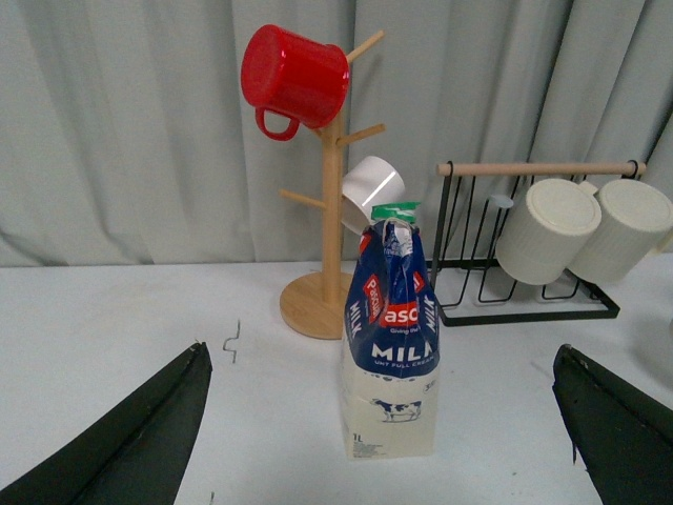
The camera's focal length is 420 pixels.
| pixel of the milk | (391, 337) |
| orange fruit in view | No |
